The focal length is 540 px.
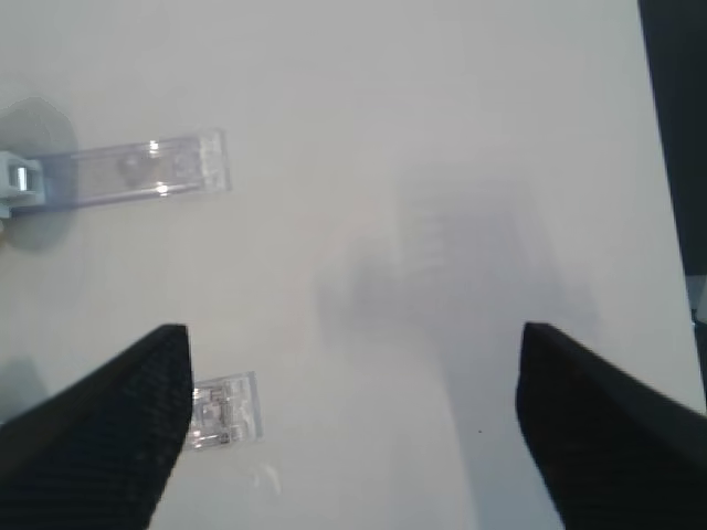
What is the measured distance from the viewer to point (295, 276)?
12.69 inches

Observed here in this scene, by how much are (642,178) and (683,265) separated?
0.059 metres

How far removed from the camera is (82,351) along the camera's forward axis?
12.43 inches

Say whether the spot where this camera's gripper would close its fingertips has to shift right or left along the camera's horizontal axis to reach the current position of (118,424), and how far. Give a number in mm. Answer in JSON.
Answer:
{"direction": "left", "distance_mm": 38}

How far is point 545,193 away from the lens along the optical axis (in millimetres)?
331

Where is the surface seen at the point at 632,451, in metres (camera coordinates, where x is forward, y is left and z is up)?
(0.077, -0.039, -0.029)

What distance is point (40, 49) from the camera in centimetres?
32.2

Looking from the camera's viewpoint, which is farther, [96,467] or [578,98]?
[578,98]

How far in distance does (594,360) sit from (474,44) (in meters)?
0.276

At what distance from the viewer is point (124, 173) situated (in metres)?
0.321

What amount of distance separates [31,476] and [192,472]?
276 mm

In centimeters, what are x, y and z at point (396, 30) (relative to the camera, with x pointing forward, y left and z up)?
(33.1, -2.4, 13.3)

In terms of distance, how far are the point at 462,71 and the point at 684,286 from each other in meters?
0.189

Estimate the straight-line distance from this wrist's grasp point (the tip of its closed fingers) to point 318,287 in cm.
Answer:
20.2

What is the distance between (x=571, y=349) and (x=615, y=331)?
10.06 inches

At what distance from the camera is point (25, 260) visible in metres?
0.317

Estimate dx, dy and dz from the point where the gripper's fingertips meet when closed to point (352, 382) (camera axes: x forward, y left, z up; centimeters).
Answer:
(19.9, 0.2, -5.5)

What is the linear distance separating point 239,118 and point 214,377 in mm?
154

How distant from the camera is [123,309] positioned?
31.8 cm

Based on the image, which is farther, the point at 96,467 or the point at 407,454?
the point at 407,454

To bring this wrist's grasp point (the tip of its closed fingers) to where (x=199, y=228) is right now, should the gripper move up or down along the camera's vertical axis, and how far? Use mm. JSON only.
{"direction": "up", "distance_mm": 37}

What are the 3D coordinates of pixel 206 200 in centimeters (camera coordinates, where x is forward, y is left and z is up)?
(32.2, 9.0, 2.8)

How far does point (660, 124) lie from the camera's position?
33.5 cm

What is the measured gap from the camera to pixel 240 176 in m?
0.324
